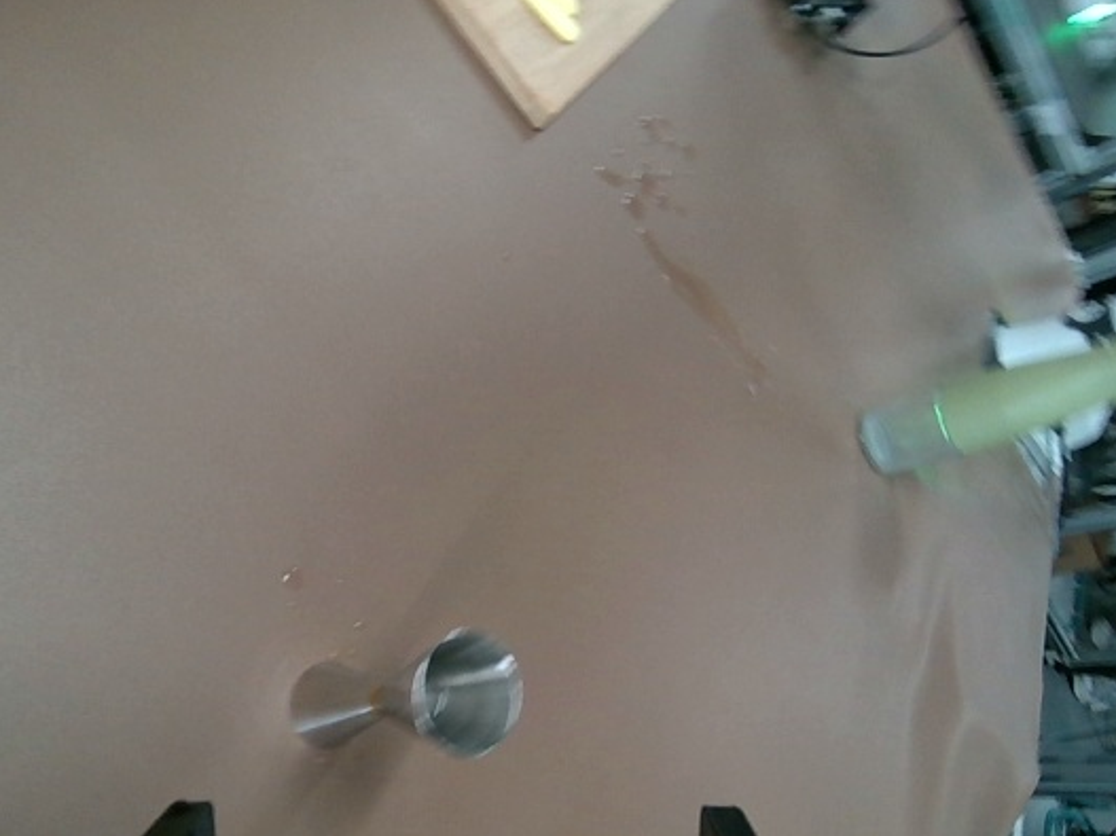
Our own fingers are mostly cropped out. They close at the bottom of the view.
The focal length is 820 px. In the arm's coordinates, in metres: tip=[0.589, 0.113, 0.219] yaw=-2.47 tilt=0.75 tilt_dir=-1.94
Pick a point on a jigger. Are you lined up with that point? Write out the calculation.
Jigger: at (460, 691)
Where the gripper would land, going straight down: (143, 778)
Offset right in the picture ≈ 0.092 m
Offset up in the picture ≈ 0.033 m
Picture right, in the arm's axes = (cos(yaw), sin(yaw)) = (cos(-2.47), sin(-2.47)) = (-0.783, -0.622)
Picture up, in the arm's axes = (-sin(yaw), cos(yaw)) = (0.622, -0.783)
Move = offset right × picture right + offset up × picture up = 0.092 × (-0.783, -0.622) + 0.033 × (0.622, -0.783) = (-0.052, -0.083) m
Target = tip + move = (0.589, 0.113) + (-0.052, -0.083) = (0.537, 0.030) m
Length of the move = √((-0.052)² + (-0.083)²) = 0.098 m
Lined up (within 0.02 m)? 0.098 ≥ 0.02, so no
